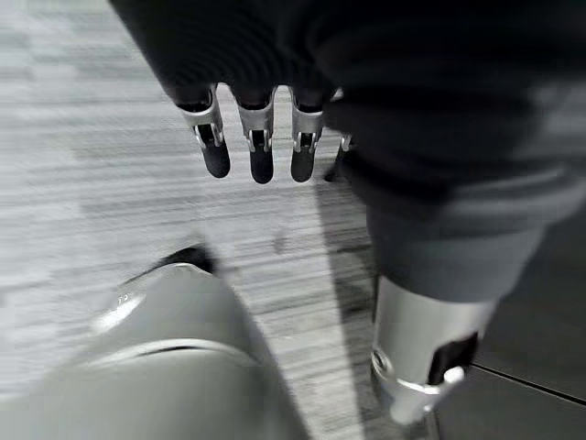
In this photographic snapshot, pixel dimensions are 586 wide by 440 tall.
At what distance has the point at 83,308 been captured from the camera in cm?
52.1

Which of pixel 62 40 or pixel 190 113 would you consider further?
pixel 62 40

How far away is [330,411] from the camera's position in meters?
0.587

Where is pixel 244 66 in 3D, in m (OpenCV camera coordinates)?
(-0.013, -0.041, 0.070)

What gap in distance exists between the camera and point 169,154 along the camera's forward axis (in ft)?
1.933

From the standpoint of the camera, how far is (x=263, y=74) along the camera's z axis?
0.071 meters

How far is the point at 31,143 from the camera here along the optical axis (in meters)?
0.542

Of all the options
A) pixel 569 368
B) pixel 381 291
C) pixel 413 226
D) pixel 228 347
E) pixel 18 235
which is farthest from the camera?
pixel 18 235

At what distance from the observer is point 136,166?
0.574 meters

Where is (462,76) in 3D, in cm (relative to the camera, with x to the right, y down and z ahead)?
(2.6, -2.6, 4.6)

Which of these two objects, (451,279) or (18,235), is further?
(18,235)

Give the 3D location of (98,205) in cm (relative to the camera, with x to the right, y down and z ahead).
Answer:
(-38.1, -5.8, 55.1)

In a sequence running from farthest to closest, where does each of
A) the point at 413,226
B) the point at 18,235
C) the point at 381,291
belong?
the point at 18,235 → the point at 381,291 → the point at 413,226

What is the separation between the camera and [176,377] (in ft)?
0.439

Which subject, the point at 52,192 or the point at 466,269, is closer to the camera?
the point at 466,269

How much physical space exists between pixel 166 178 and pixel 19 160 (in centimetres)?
25.8

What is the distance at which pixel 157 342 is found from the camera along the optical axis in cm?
15.3

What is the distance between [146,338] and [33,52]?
2.383 ft

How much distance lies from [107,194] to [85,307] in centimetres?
21.2

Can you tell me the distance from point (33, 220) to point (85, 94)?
26.2 centimetres

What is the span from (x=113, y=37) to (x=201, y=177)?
1.133 feet

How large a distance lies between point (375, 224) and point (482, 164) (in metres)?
0.032

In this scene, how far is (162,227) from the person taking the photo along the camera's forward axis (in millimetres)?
567
